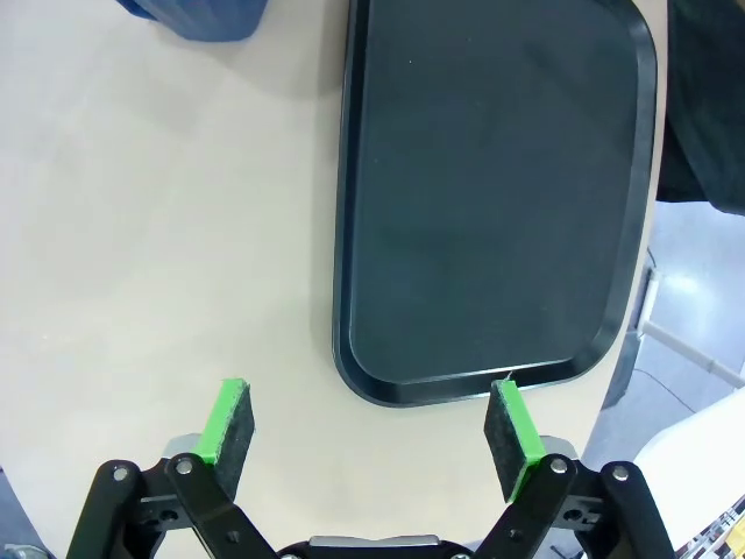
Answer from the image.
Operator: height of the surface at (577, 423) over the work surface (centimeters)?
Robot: 0.0
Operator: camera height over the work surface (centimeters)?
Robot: 25.6
